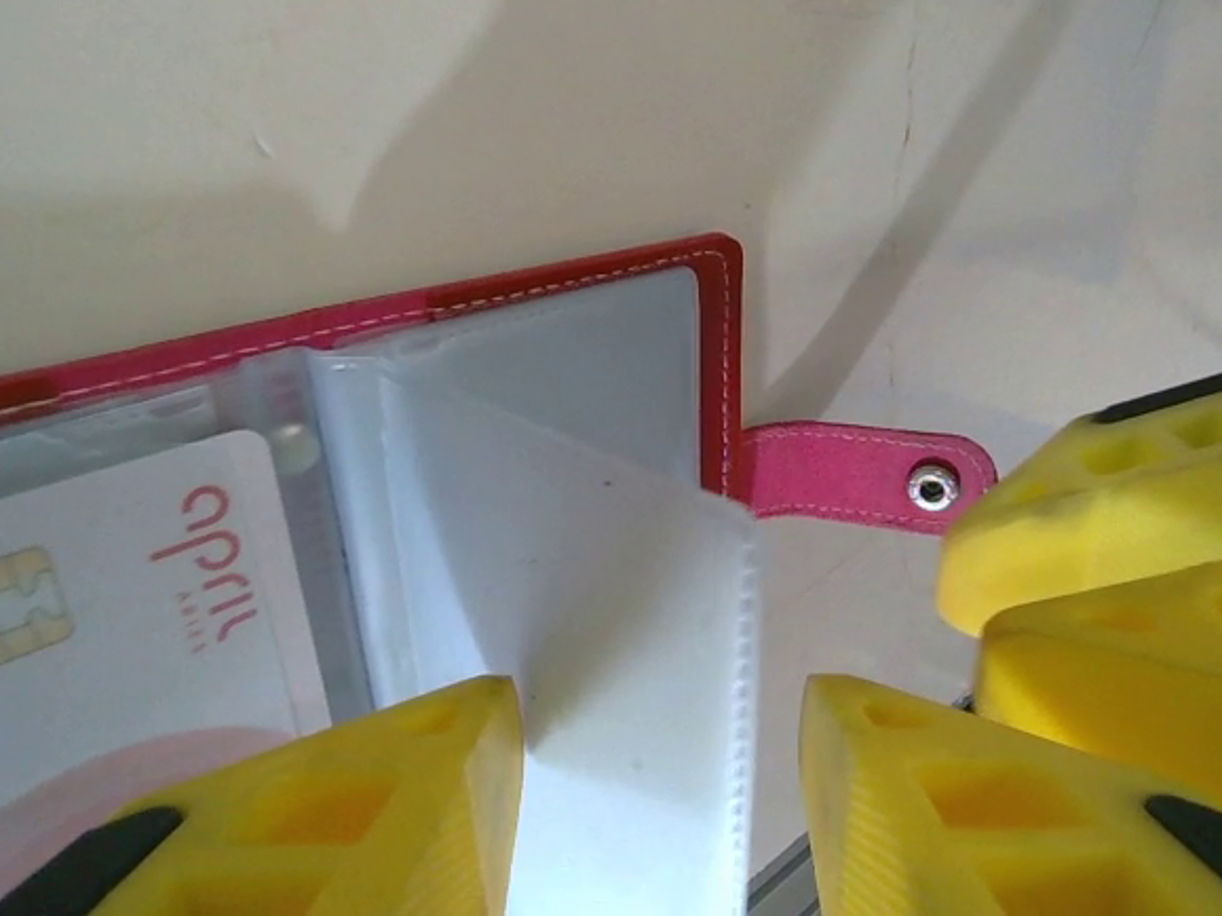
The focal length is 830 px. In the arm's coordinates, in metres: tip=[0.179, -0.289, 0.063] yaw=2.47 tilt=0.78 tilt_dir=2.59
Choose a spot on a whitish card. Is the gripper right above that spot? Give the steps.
Whitish card: pixel (140, 600)
Spot straight below the gripper: (660, 717)
Gap right in the picture ≈ -0.040 m
Gap up in the picture ≈ 0.014 m
Picture right, in the arm's axes = (cos(yaw), sin(yaw)) = (cos(2.47), sin(2.47)) = (-0.783, 0.622)
Picture up, in the arm's axes = (-sin(yaw), cos(yaw)) = (-0.622, -0.783)
Move = gap right × picture right + gap up × picture up = -0.040 × (-0.783, 0.622) + 0.014 × (-0.622, -0.783) = (0.023, -0.036) m
Target = tip + move = (0.179, -0.289) + (0.023, -0.036) = (0.202, -0.325) m
Distance to move = √(0.023² + (-0.036)²) = 0.043 m
Lined up (within 0.02 m)? 0.043 ≥ 0.02, so no
